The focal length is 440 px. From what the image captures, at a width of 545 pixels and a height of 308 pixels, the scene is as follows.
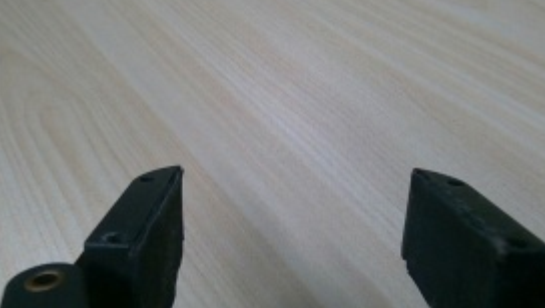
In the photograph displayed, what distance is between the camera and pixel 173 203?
0.301ft

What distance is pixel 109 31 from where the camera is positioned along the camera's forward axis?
208mm

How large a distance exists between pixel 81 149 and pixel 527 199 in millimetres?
164

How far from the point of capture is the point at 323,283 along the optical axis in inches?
5.35

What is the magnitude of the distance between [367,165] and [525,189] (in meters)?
0.051

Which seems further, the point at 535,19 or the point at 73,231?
the point at 535,19

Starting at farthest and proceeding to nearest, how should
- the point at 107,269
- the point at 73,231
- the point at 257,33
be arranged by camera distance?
1. the point at 257,33
2. the point at 73,231
3. the point at 107,269

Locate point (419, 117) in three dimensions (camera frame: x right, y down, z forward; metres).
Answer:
(0.054, -0.014, 0.163)

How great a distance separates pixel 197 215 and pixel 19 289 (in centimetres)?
9.1

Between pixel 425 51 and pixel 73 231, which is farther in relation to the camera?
pixel 425 51

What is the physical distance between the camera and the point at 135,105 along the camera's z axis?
0.182 meters

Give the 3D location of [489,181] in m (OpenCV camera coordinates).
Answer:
(0.072, 0.009, 0.147)

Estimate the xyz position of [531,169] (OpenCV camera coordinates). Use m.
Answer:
(0.086, 0.005, 0.148)

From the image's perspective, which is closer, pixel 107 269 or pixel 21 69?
pixel 107 269

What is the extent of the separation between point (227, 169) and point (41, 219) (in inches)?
2.88

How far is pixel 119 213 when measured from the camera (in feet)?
0.257

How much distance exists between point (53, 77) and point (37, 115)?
22 mm

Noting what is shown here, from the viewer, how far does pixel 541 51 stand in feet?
0.565

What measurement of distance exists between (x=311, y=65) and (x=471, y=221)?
0.383 ft

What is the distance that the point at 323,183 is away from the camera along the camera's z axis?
15.4 cm

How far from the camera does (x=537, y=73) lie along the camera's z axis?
16.7 centimetres

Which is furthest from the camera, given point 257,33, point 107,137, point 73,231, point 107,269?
point 257,33

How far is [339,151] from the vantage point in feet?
0.523
